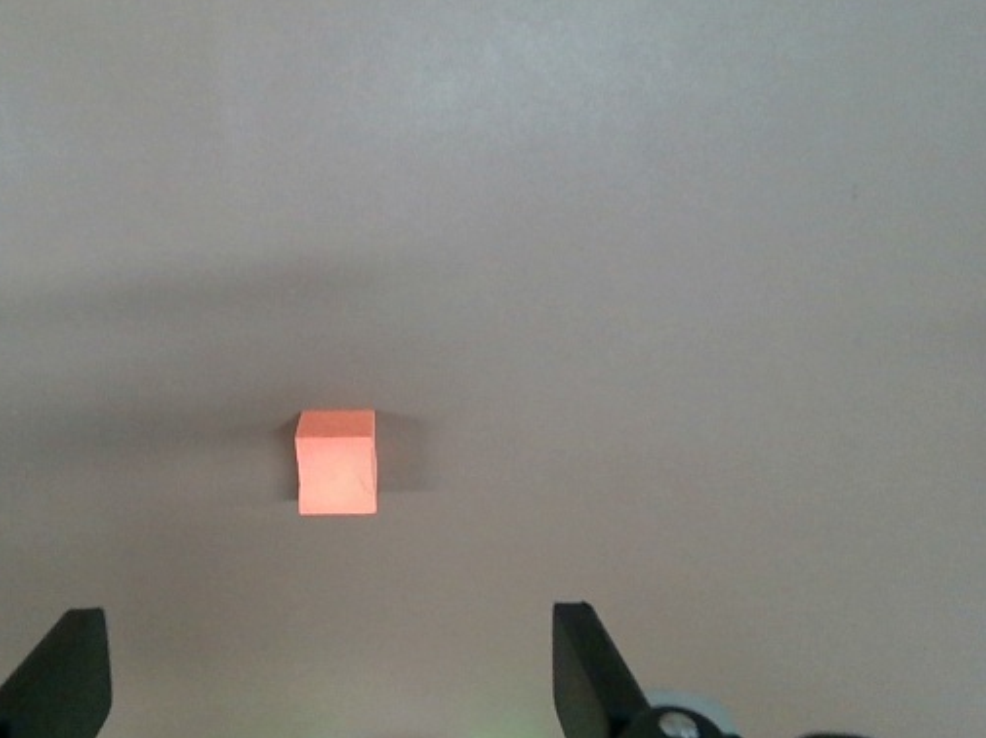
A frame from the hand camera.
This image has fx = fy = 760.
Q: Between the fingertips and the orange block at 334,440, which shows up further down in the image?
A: the fingertips
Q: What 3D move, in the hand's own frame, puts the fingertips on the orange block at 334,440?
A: left 0.021m, down 0.061m and forward 0.400m
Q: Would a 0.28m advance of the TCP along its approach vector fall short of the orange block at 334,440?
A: yes
